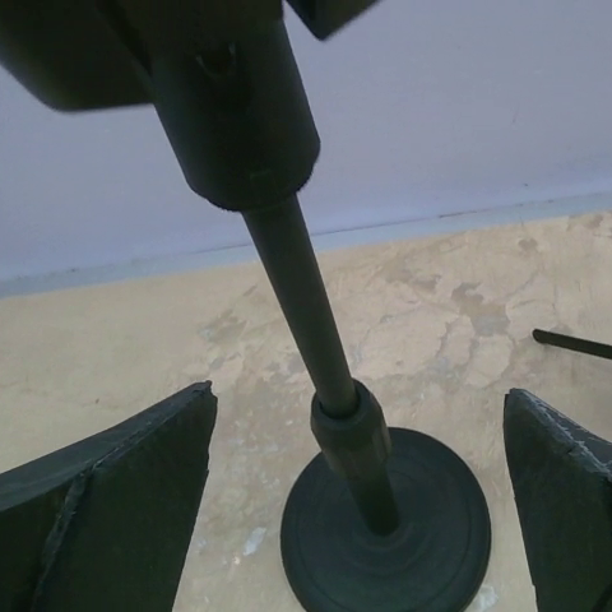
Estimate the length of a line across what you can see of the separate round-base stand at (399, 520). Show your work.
Physical size ≈ 10.6 cm
Endpoints: (283, 520), (488, 520)
Apparent size = 488 - 283 = 205 px
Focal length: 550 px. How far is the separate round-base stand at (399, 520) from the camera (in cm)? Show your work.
Depth = focal length * physical size / apparent size = 550 * 10.6 / 205 = 28.4 cm
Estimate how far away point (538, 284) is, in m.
0.380
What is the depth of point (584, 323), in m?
0.358
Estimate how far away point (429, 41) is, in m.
0.335
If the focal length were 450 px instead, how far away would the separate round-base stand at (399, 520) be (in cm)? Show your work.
Depth = focal length * physical size / apparent size = 450 * 10.6 / 205 = 23.3 cm
